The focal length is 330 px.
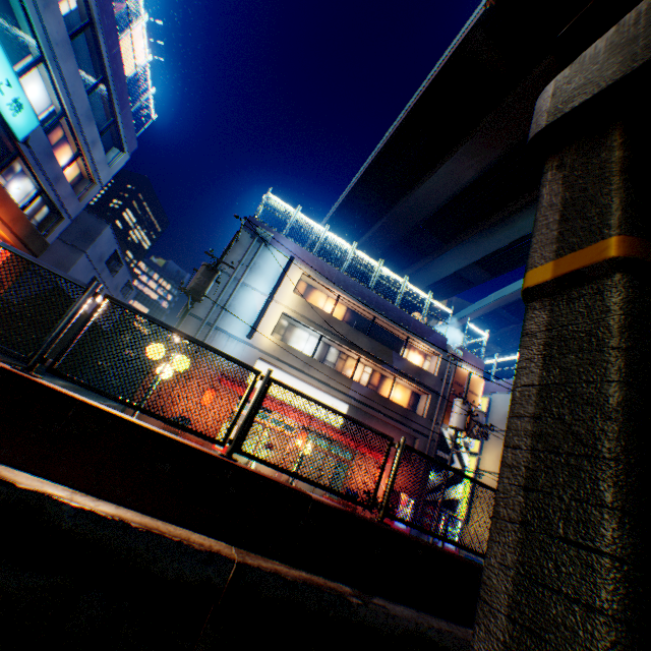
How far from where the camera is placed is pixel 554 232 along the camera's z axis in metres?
4.89

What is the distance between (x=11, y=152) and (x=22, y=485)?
18.9m

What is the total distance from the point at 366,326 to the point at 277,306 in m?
6.60

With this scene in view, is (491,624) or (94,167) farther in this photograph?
(94,167)

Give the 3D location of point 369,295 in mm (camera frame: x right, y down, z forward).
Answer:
(2938, -1992, 21609)

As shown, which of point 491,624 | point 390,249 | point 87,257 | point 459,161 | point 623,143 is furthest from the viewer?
point 390,249

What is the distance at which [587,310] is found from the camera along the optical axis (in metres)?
3.94

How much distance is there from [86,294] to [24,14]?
614 inches

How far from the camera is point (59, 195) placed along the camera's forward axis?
18.0 metres

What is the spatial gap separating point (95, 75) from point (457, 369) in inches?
1066

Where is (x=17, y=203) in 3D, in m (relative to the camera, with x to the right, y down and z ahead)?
(-14.93, -5.90, 15.80)

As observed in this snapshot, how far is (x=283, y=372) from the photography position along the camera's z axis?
60.1ft

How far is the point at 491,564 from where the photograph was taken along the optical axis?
11.3 feet

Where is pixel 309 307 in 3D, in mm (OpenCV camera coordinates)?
(-952, -1075, 19656)

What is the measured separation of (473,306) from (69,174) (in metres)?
41.4

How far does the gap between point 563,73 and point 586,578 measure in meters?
7.79

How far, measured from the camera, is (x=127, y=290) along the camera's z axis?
128ft

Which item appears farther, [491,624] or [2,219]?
[2,219]

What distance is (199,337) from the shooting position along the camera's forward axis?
16.8 m

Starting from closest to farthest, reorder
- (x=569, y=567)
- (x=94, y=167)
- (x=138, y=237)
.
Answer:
(x=569, y=567), (x=94, y=167), (x=138, y=237)

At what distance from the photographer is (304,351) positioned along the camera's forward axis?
20.0 m

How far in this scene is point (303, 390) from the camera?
18.5 m

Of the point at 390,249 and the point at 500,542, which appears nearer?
the point at 500,542
